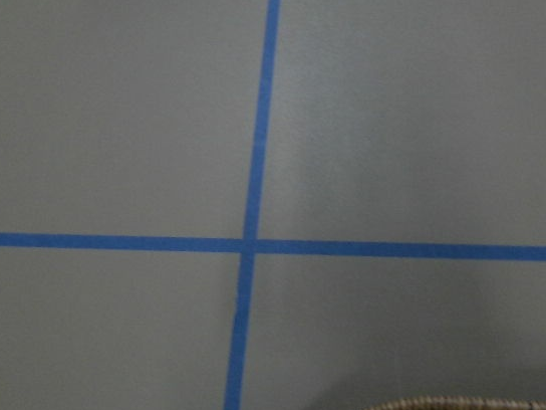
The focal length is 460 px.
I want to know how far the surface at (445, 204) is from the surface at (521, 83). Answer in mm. 114 mm
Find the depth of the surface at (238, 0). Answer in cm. 39.1 cm
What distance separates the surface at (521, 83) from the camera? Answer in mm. 338 mm
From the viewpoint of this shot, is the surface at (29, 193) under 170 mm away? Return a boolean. False
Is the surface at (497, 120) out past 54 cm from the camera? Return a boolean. False
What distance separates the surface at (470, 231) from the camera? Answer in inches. 12.0 in
